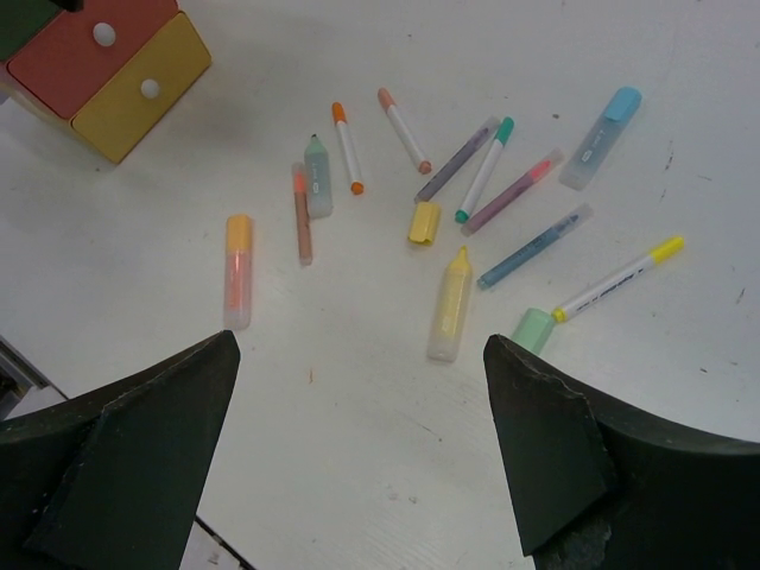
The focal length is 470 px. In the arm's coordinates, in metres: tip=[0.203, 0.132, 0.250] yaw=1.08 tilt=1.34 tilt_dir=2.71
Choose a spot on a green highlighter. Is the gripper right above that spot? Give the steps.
Green highlighter: pixel (534, 329)
Going straight down, the gripper lands at: (436, 444)
Offset right in the image: about 0.083 m
Offset up in the image: about 0.083 m
Image right, in the arm's axes = (cos(yaw), sin(yaw)) = (cos(1.08), sin(1.08)) = (0.471, 0.882)
Image up, in the arm's axes = (-sin(yaw), cos(yaw)) = (-0.882, 0.471)
Move = offset right * image right + offset up * image up = 0.083 * (0.471, 0.882) + 0.083 * (-0.882, 0.471) = (-0.034, 0.112) m
New position = tip + move = (0.203, 0.132) + (-0.034, 0.112) = (0.169, 0.244) m
Distance to move = sqrt((-0.034)^2 + 0.112^2) = 0.117 m
Lined up (within 0.02 m)? 0.117 >= 0.02, so no
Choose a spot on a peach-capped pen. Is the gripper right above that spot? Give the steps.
Peach-capped pen: pixel (392, 109)
Going straight down, the gripper lands at: (436, 444)
Offset right in the image: about -0.031 m
Offset up in the image: about 0.341 m
Image right, in the arm's axes = (cos(yaw), sin(yaw)) = (cos(1.08), sin(1.08)) = (0.471, 0.882)
Image up, in the arm's axes = (-sin(yaw), cos(yaw)) = (-0.882, 0.471)
Move = offset right * image right + offset up * image up = -0.031 * (0.471, 0.882) + 0.341 * (-0.882, 0.471) = (-0.315, 0.133) m
New position = tip + move = (0.203, 0.132) + (-0.315, 0.133) = (-0.112, 0.265) m
Distance to move = sqrt((-0.315)^2 + 0.133^2) = 0.342 m
Lined up (within 0.02 m)? 0.342 >= 0.02, so no
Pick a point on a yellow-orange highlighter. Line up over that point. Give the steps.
Yellow-orange highlighter: pixel (239, 266)
Going straight down, the gripper lands at: (436, 444)
Offset right in the image: about -0.182 m
Offset up in the image: about 0.165 m
Image right, in the arm's axes = (cos(yaw), sin(yaw)) = (cos(1.08), sin(1.08)) = (0.471, 0.882)
Image up, in the arm's axes = (-sin(yaw), cos(yaw)) = (-0.882, 0.471)
Move = offset right * image right + offset up * image up = -0.182 * (0.471, 0.882) + 0.165 * (-0.882, 0.471) = (-0.231, -0.083) m
New position = tip + move = (0.203, 0.132) + (-0.231, -0.083) = (-0.028, 0.049) m
Distance to move = sqrt((-0.231)^2 + (-0.083)^2) = 0.245 m
Lined up to begin with (within 0.02 m)? 0.245 >= 0.02, so no
